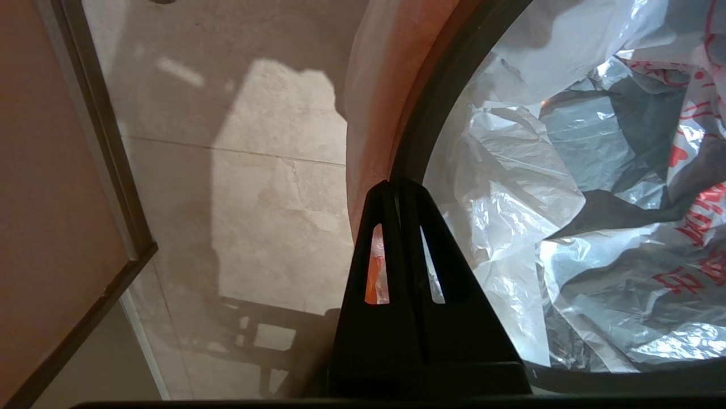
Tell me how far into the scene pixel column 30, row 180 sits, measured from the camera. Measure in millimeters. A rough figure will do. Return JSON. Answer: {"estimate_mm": 347}
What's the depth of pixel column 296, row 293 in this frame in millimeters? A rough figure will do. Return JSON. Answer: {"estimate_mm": 588}
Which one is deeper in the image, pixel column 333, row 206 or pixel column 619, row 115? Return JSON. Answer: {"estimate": "pixel column 333, row 206"}
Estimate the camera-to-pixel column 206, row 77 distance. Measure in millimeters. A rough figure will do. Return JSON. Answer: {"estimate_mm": 407}
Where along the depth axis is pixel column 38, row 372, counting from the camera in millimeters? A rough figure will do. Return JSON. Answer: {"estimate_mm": 382}
